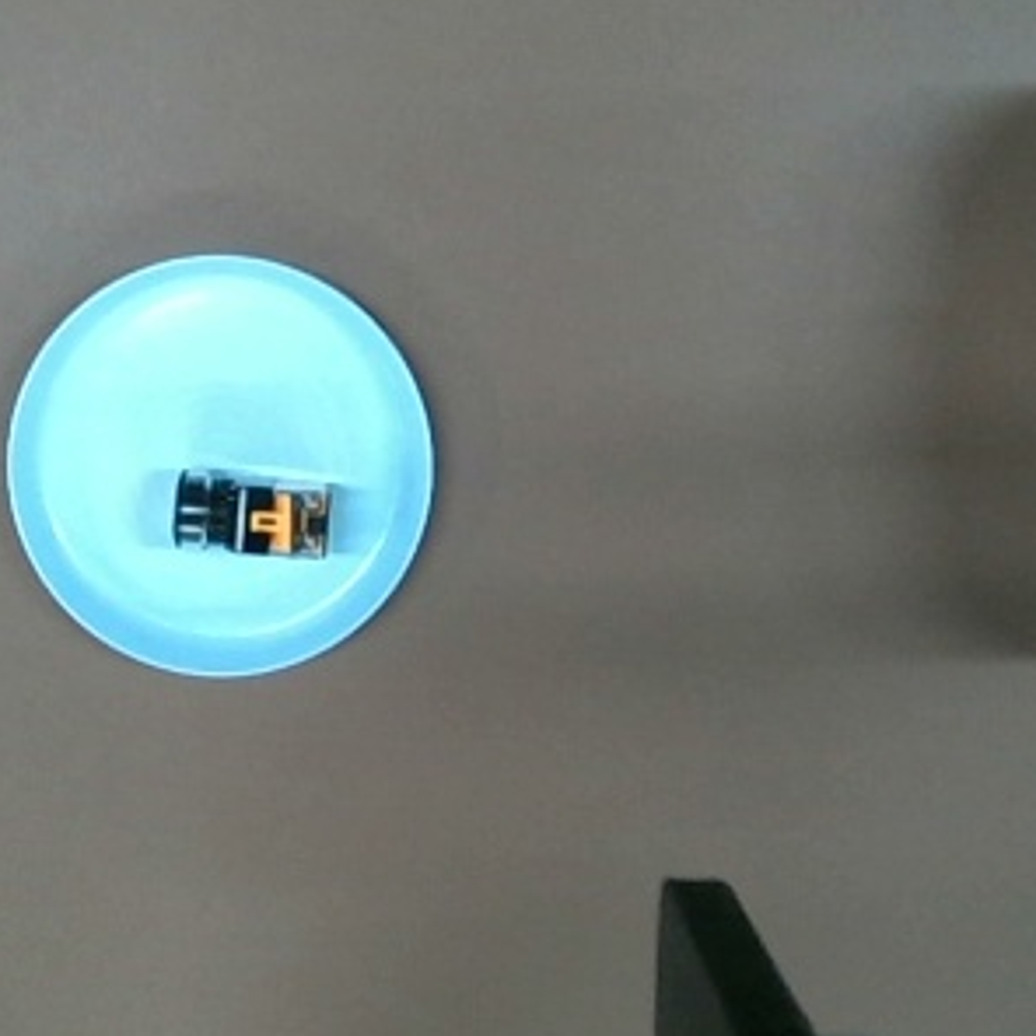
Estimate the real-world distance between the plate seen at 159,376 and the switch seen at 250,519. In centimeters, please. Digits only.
7.9
